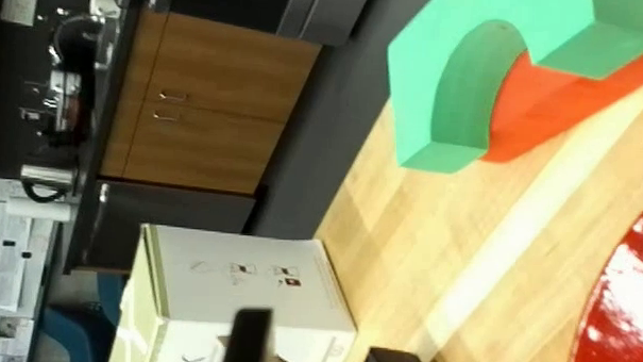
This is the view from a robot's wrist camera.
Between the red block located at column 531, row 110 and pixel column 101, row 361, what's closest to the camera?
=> the red block located at column 531, row 110
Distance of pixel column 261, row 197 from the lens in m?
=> about 3.94 m
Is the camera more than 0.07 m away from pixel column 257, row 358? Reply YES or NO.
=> YES
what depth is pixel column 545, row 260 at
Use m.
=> about 0.41 m
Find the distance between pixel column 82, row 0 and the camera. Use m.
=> about 3.25 m
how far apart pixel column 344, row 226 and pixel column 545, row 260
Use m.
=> about 0.25 m
